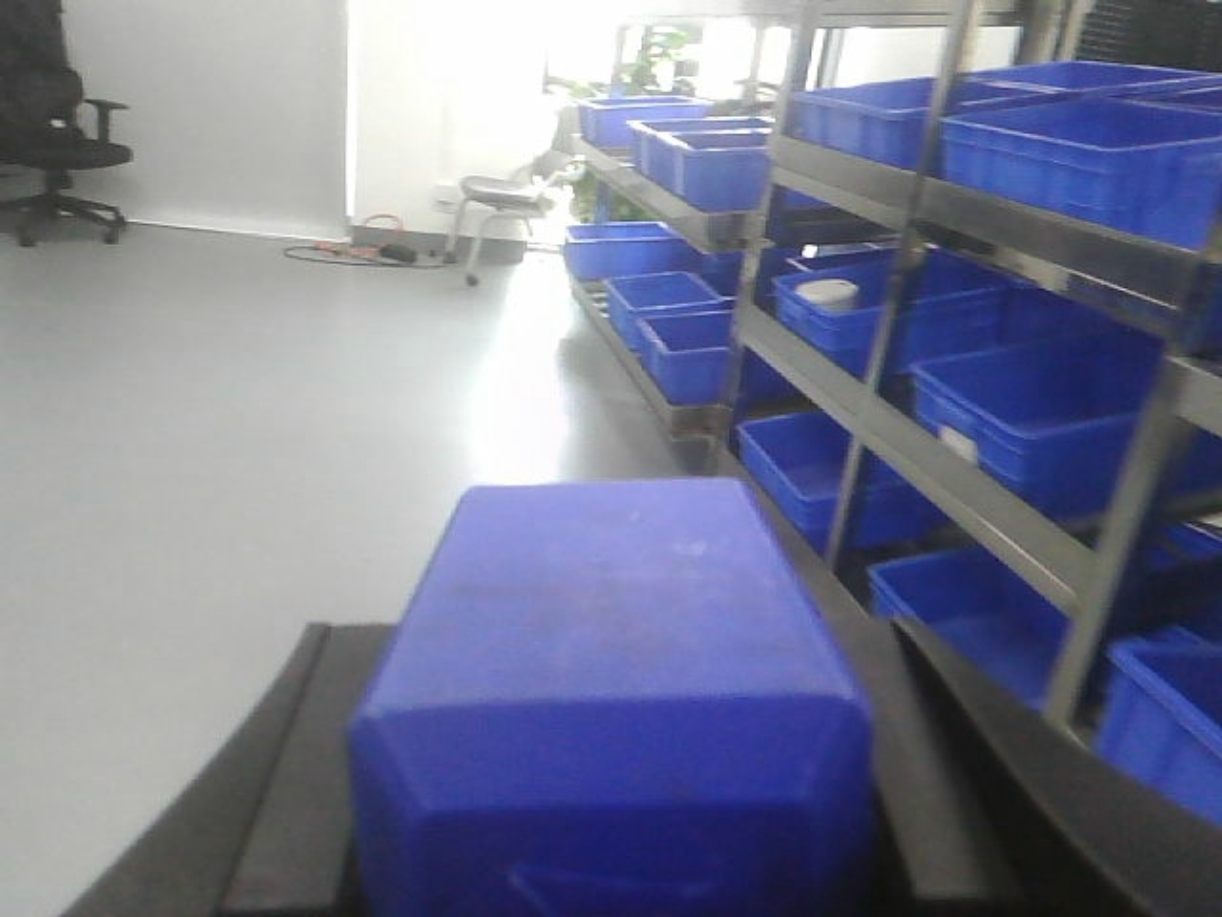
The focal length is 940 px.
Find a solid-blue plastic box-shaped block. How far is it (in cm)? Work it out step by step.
Position in the image: (613, 717)
Opposite edges: (365, 698), (863, 698)
Size in pixels = 863 − 365 = 498 px
Physical size ≈ 3.9 cm
Depth = focal length × physical size / size in pixels = 940 × 3.9 / 498 = 7.4 cm
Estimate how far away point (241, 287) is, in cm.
351.8
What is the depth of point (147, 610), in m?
1.734
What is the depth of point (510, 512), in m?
0.108
